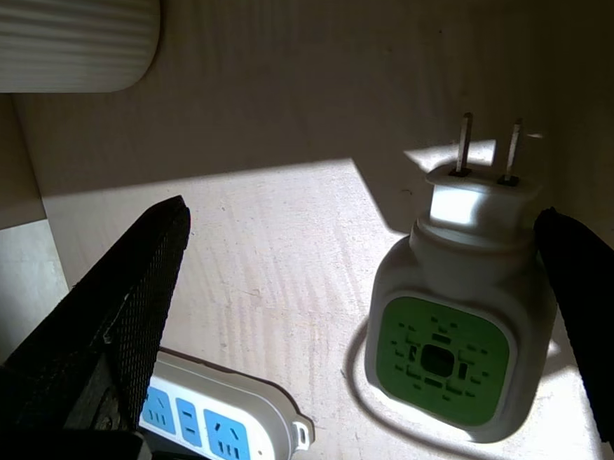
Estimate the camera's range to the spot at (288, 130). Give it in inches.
Maybe 8.7 inches.
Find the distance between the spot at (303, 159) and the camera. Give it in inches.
Looks like 8.7 inches.
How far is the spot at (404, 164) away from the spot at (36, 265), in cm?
About 124.6 centimeters apart.
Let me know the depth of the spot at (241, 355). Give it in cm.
Close to 28.6 centimeters.
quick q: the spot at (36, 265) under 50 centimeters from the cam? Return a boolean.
false
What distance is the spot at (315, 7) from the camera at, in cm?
About 19.7 centimeters from the camera.
